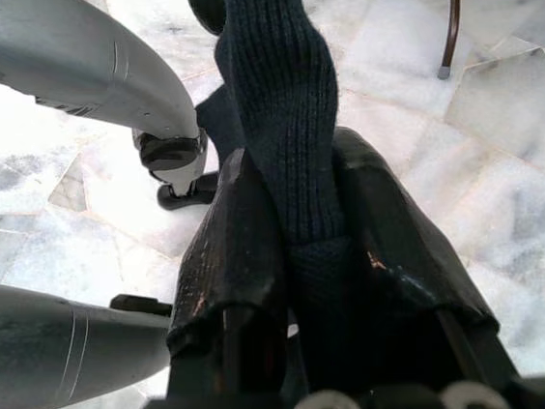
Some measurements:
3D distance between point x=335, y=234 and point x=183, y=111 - 39.0 cm
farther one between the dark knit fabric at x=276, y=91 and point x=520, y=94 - point x=520, y=94
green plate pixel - not in view
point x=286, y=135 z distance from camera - 6.4 cm
